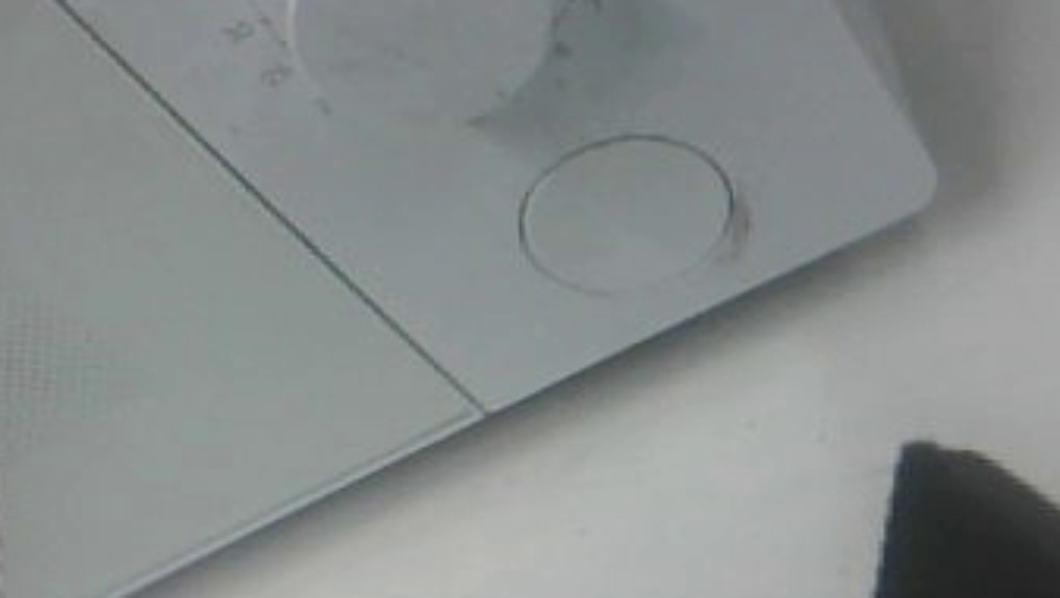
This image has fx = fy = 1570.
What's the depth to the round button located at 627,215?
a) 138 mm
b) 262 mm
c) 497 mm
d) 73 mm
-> b)
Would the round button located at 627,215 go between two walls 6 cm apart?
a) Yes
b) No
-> a)
